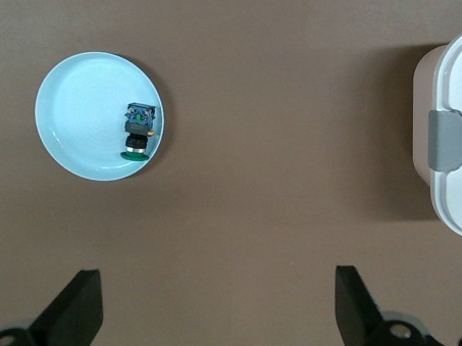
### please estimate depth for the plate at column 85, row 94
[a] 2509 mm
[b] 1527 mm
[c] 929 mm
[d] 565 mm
d

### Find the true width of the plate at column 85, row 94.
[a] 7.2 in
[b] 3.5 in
a

